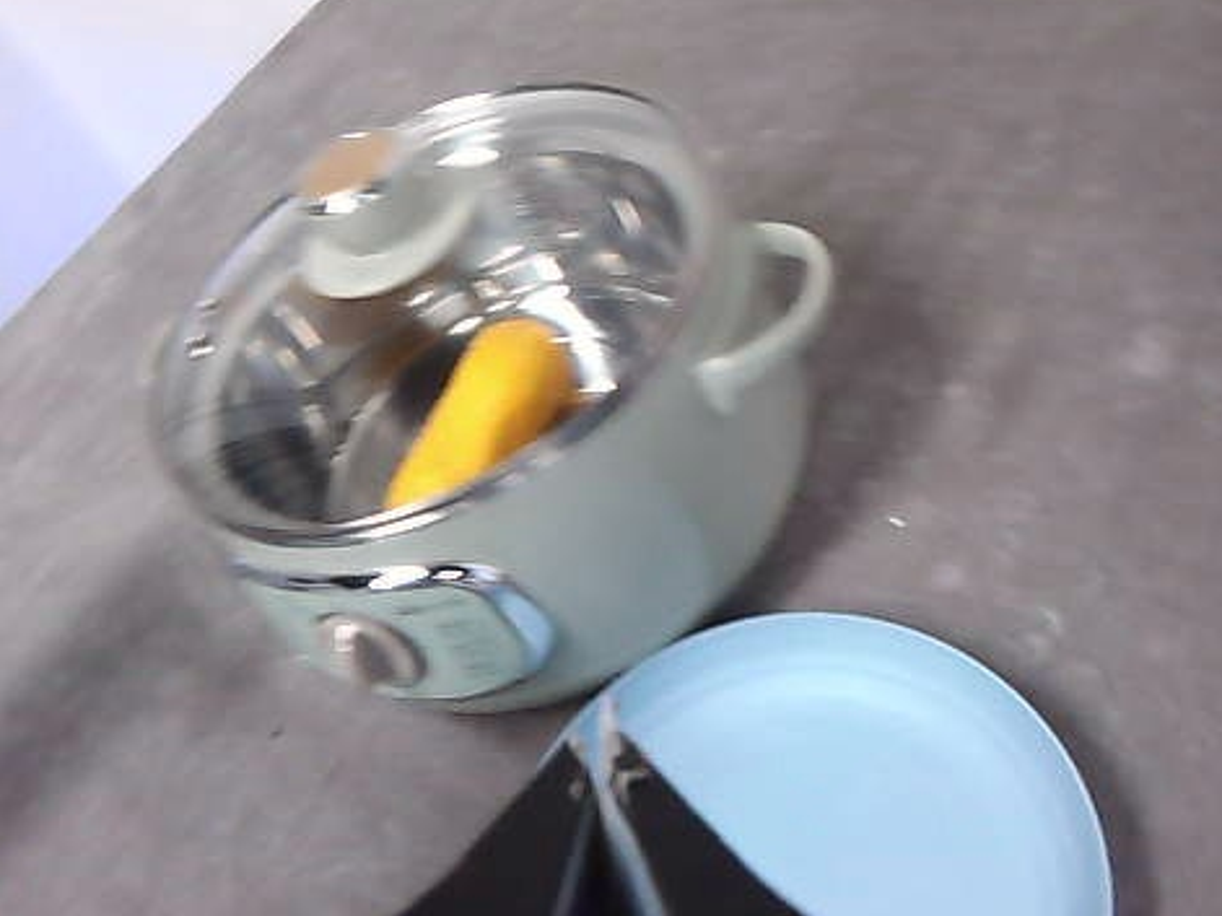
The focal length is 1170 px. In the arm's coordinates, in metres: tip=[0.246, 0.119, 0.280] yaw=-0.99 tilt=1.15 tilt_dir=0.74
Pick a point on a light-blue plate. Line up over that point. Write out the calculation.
Light-blue plate: pixel (865, 764)
Spot straight below the gripper: below the image
Offset right in the image ≈ 0.014 m
Offset up in the image ≈ 0.150 m
Image right, in the arm's axes = (cos(yaw), sin(yaw)) = (cos(-0.99), sin(-0.99)) = (0.549, -0.836)
Image up, in the arm's axes = (-sin(yaw), cos(yaw)) = (0.836, 0.549)
Move = offset right × image right + offset up × image up = 0.014 × (0.549, -0.836) + 0.150 × (0.836, 0.549) = (0.133, 0.071) m
New position = tip + move = (0.246, 0.119) + (0.133, 0.071) = (0.379, 0.190) m
Distance to move = √(0.133² + 0.071²) = 0.151 m
Lined up already (within 0.02 m)? 0.151 ≥ 0.02, so no
